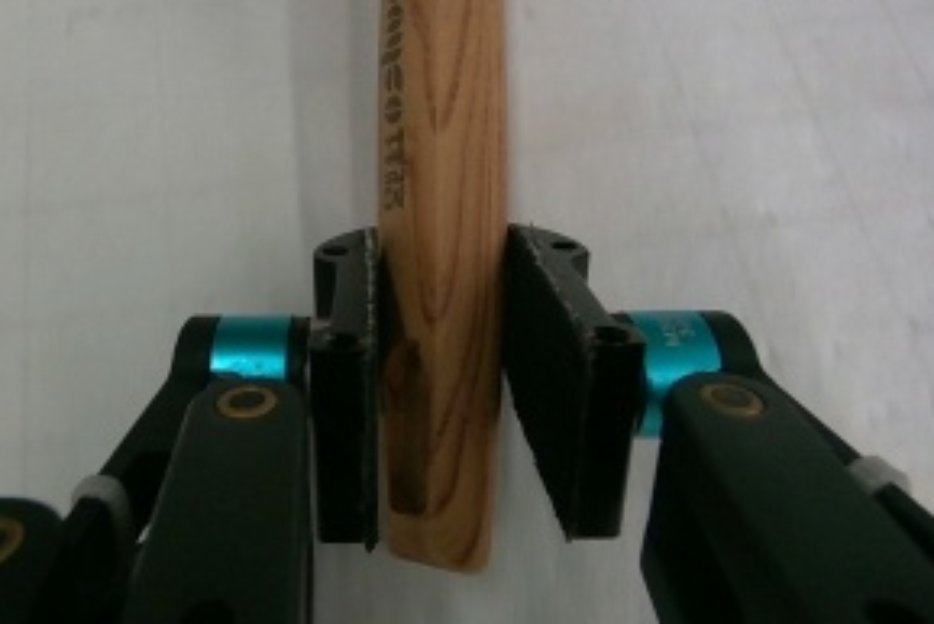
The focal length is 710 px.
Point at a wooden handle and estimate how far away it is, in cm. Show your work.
Pixel: (441, 221)
Opposite edges: (379, 223), (505, 223)
Apparent size = 505 - 379 = 126 px
Physical size ≈ 1.6 cm
Depth = focal length × physical size / apparent size = 710 × 1.6 / 126 = 9.0 cm
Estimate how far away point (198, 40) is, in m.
0.133
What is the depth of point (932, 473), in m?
0.108
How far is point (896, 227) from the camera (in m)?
0.122
